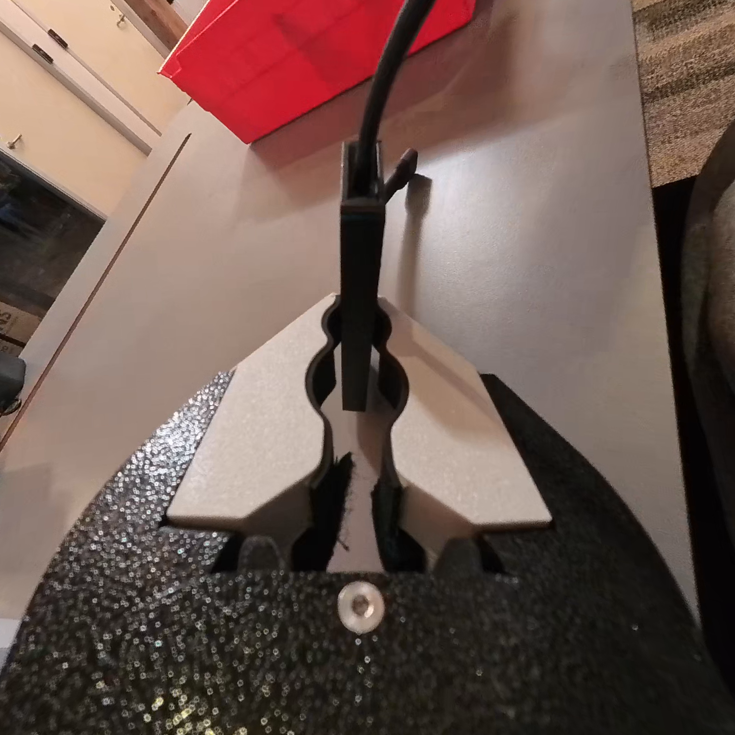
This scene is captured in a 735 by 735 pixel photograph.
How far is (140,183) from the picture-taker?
63.8 centimetres

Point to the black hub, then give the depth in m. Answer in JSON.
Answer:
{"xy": [360, 256], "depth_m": 0.098}

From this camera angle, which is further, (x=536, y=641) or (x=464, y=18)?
(x=464, y=18)

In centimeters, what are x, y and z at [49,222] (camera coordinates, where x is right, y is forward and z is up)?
(-282.6, 324.1, 131.2)

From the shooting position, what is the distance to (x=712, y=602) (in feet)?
0.558

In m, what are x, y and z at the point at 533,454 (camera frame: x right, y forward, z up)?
(0.032, 0.078, -0.016)

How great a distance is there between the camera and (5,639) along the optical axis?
22.5 centimetres

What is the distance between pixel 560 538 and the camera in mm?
65

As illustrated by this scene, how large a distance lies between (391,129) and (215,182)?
0.836 ft

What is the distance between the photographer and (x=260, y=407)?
85mm

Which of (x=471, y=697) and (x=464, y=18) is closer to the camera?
(x=471, y=697)

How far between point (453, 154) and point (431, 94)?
78 millimetres

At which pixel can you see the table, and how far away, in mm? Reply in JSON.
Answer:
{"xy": [519, 276], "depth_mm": 164}

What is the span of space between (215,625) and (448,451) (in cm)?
4.7

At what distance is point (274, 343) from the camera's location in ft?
0.343

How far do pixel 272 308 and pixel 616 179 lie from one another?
19.6cm

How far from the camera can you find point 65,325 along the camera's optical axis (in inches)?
19.68

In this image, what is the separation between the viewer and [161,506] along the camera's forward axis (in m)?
0.066
